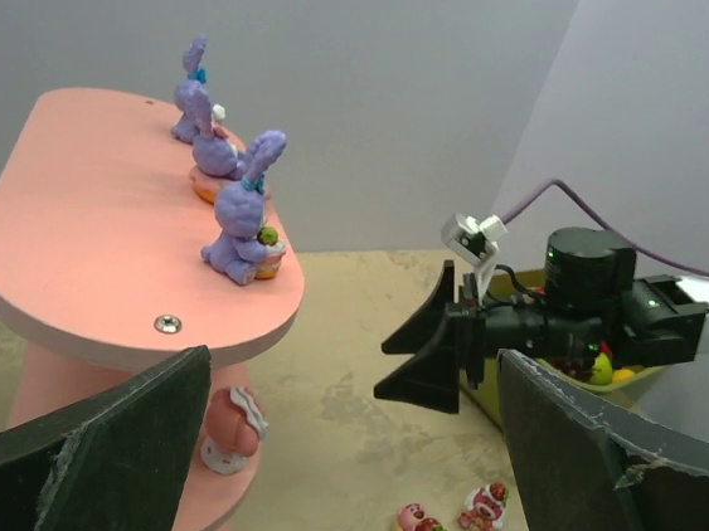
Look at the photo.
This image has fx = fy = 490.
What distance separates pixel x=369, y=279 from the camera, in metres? 1.062
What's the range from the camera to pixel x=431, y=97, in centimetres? 101.5
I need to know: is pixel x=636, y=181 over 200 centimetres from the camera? No
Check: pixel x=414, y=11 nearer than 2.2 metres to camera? Yes
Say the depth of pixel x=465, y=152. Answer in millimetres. 1142
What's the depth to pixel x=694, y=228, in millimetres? 861
